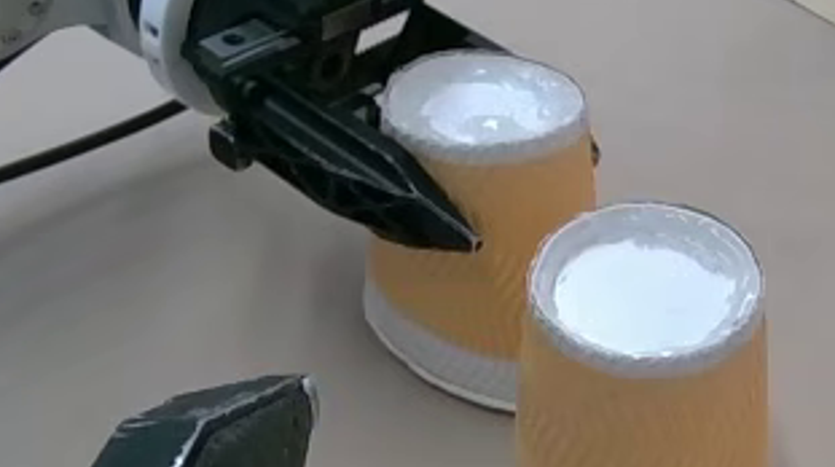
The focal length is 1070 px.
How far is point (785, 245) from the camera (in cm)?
36.3
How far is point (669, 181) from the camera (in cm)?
38.9
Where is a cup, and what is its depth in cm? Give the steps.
Pixel: (643, 428)
Opposite edges: (519, 413), (766, 413)
Apparent size = 766 - 519 = 247 px
True size ~ 5.7 cm
Distance = focal length * true size / apparent size = 1070 * 5.7 / 247 = 24.7 cm
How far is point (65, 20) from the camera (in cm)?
31.9
